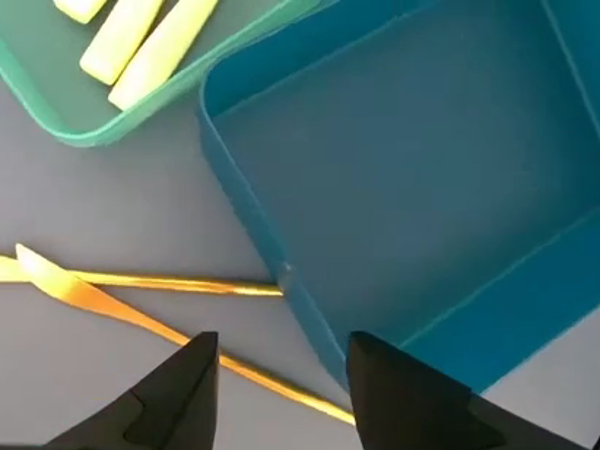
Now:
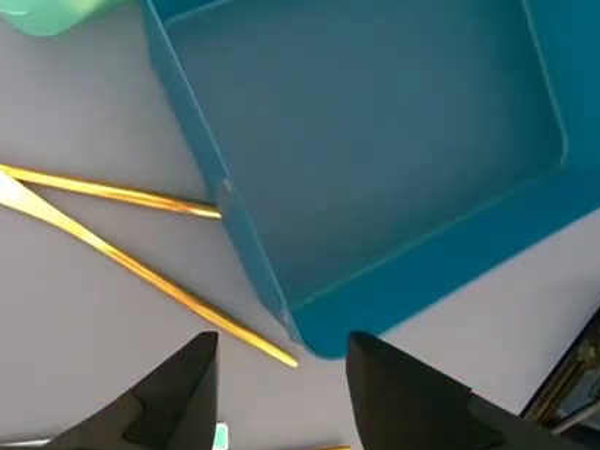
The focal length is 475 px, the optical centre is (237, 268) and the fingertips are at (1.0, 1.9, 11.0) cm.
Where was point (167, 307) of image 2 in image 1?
[242, 386]
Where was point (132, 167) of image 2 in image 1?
[195, 258]
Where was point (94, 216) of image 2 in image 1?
[162, 309]
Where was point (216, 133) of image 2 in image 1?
[272, 215]
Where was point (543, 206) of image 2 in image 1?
out of view
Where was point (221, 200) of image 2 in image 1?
[281, 278]
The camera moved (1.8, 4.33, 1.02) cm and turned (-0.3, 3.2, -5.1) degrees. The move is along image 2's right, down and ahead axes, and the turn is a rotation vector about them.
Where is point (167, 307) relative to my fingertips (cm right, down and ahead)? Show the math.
Same point in image 1: (242, 386)
Lens distortion: small
Without the rotation = (242, 386) rotated by (0.3, -3.2, 5.1) degrees = (205, 382)
Shift in y = 382 - 307 = 75 px
Pixels from centre = 382 - 268 = 114 px
Depth = (focal length · move down - pixels from centre · move ahead) / shift = (475 · 4.33 - 114 · 1.02) / 75 = (2056.75 - 116.28) / 75 = 1940.47 / 75 = 25.9 cm
Right of the camera = (x - centre x) · depth / focal length = (167 - 237) · 25.9 / 475 = -3.8 cm
Down from the camera = (y - centre y) · depth / focal length = (307 - 268) · 25.9 / 475 = 2.1 cm
From the fingertips = (right, down, depth) - fingertips = (-3.8, 2.1, 25.9) - (1.0, 1.9, 11.0) = (-4.8, 0.2, 14.9) cm
Is that point where the fingertips would close? no
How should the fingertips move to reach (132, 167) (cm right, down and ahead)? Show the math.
Same point in image 1: (195, 258)
Lens distortion: small
Without the rotation = (195, 258) rotated by (0.3, -3.2, 5.1) degrees = (169, 251)
Shift in y = 251 - 167 = 84 px
Pixels from centre = 251 - 268 = -17 px
Depth = (focal length · move down - pixels from centre · move ahead) / shift = (475 · 4.33 - (-17) · 1.02) / 84 = (2056.75 - (-17.34)) / 84 = 2074.09 / 84 = 24.7 cm
Right of the camera = (x - centre x) · depth / focal length = (132 - 237) · 24.7 / 475 = -5.5 cm
Down from the camera = (y - centre y) · depth / focal length = (167 - 268) · 24.7 / 475 = -5.3 cm
From the fingertips = (right, down, depth) - fingertips = (-5.5, -5.3, 24.7) - (1.0, 1.9, 11.0) = (-6.5, -7.2, 13.7) cm
Is that point where the fingertips would close? no
